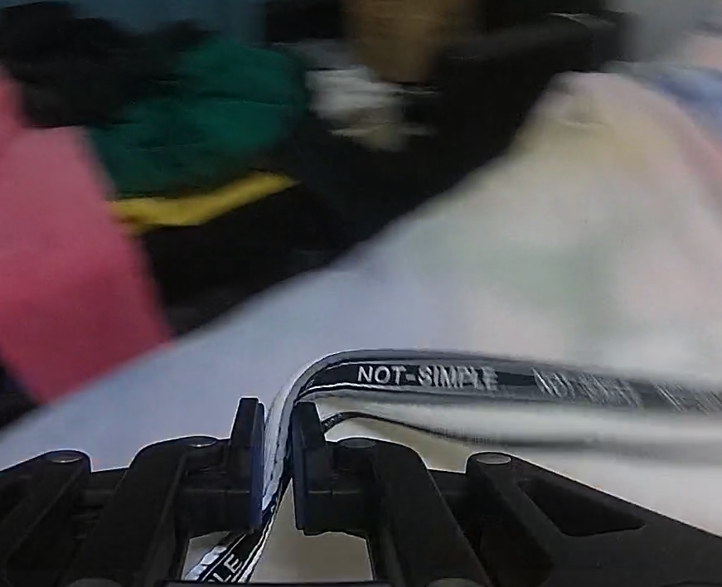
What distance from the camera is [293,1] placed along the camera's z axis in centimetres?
134.9

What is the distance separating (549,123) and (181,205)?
1.642ft

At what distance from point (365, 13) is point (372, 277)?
43.50 inches

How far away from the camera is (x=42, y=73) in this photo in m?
0.889

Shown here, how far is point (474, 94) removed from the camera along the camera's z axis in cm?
91.3

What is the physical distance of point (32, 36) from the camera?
936 mm

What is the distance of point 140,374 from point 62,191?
0.591 metres

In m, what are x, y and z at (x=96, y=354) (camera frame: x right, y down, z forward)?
(-0.341, 0.082, 0.754)

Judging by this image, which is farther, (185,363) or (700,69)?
(700,69)

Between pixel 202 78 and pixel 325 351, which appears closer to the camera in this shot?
pixel 325 351

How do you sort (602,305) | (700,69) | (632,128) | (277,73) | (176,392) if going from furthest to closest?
1. (277,73)
2. (700,69)
3. (632,128)
4. (602,305)
5. (176,392)

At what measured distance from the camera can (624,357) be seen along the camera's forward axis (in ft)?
1.101

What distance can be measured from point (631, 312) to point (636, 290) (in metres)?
0.023

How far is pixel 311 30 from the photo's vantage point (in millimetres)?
1396

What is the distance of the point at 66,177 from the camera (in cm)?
80.3

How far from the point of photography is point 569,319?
361 mm

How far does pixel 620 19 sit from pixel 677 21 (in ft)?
0.703

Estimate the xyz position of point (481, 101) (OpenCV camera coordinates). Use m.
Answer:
(0.193, -0.295, 0.927)

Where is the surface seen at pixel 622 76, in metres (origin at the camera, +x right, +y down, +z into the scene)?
(0.321, -0.251, 0.665)

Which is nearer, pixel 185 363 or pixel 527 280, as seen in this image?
pixel 185 363

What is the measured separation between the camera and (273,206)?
87.7cm

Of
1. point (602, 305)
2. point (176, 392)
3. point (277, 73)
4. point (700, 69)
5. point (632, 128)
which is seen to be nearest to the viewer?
point (176, 392)

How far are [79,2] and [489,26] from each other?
3.101 ft
